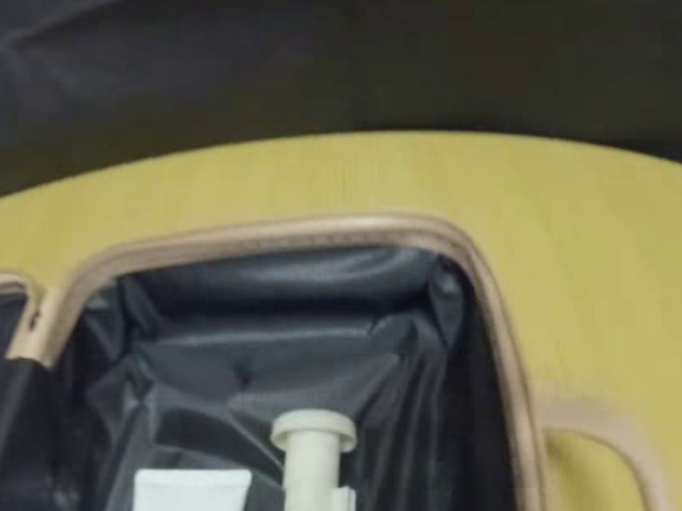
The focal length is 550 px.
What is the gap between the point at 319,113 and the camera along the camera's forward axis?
22.38 inches

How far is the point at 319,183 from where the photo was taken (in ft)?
1.54

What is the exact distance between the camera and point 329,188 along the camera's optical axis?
1.519 ft

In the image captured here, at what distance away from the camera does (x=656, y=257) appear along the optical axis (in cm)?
39.5

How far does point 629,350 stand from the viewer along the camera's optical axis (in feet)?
1.08

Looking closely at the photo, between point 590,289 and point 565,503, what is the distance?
17.6cm

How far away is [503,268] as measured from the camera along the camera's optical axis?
383 mm

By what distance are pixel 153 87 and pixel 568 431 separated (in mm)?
513

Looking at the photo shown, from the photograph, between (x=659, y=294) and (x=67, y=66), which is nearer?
(x=659, y=294)

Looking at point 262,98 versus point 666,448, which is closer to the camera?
point 666,448

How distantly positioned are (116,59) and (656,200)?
0.53m

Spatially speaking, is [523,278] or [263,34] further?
[263,34]

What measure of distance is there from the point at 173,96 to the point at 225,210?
191 mm

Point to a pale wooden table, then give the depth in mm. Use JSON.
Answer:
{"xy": [662, 267], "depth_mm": 387}

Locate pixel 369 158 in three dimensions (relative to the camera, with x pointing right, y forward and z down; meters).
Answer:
(0.027, 0.493, -0.101)

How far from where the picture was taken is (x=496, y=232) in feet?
1.35

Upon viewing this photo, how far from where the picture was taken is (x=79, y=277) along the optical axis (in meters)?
0.29

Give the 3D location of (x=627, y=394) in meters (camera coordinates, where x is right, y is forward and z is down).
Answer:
(0.182, 0.304, 0.082)
